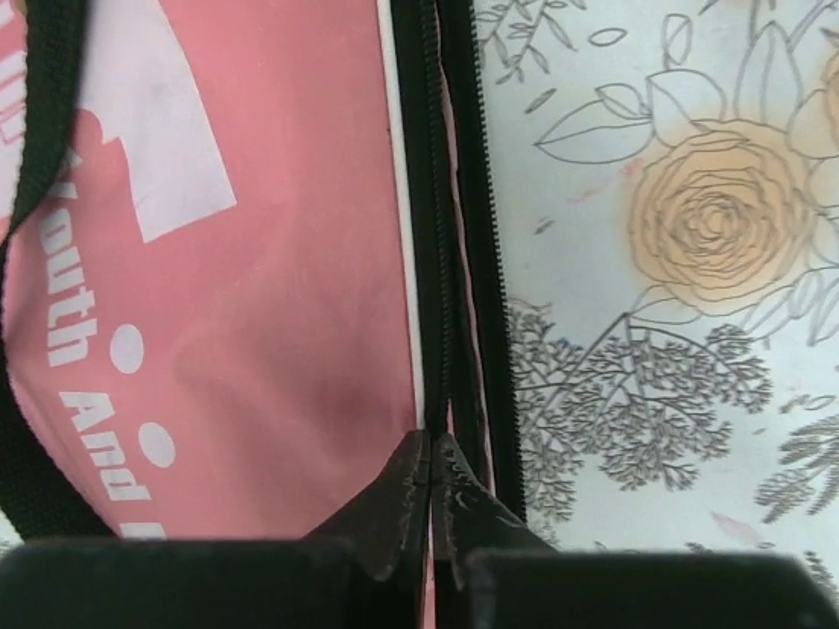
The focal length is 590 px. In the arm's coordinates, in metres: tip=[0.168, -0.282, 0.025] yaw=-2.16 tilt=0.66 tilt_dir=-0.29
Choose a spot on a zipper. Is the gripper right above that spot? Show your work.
Zipper: at (459, 60)
Where the gripper would land: (441, 428)
Offset right in the picture ≈ 0.004 m
Offset up in the picture ≈ 0.092 m
Picture right, in the arm's axes = (cos(yaw), sin(yaw)) = (cos(-2.16), sin(-2.16)) = (-0.556, -0.831)
Picture up, in the arm's axes = (-sin(yaw), cos(yaw)) = (0.831, -0.556)
Move = offset right × picture right + offset up × picture up = 0.004 × (-0.556, -0.831) + 0.092 × (0.831, -0.556) = (0.074, -0.054) m
New position = tip + move = (0.168, -0.282) + (0.074, -0.054) = (0.242, -0.336) m
Distance to move = √(0.074² + (-0.054)²) = 0.092 m
Lined up (within 0.02 m)? 0.092 ≥ 0.02, so no
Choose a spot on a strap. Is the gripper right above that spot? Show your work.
Strap: at (41, 502)
Where the gripper would land: (441, 428)
Offset right in the picture ≈ -0.116 m
Offset up in the picture ≈ -0.027 m
Picture right, in the arm's axes = (cos(yaw), sin(yaw)) = (cos(-2.16), sin(-2.16)) = (-0.556, -0.831)
Picture up, in the arm's axes = (-sin(yaw), cos(yaw)) = (0.831, -0.556)
Move = offset right × picture right + offset up × picture up = -0.116 × (-0.556, -0.831) + (-0.027) × (0.831, -0.556) = (0.042, 0.111) m
New position = tip + move = (0.168, -0.282) + (0.042, 0.111) = (0.210, -0.171) m
Distance to move = √(0.042² + 0.111²) = 0.119 m
Lined up (within 0.02 m)? 0.119 ≥ 0.02, so no
